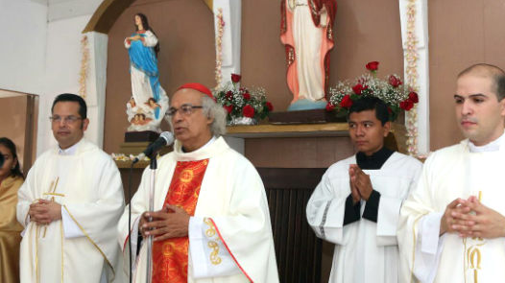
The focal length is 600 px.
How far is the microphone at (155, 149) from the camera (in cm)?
303.9
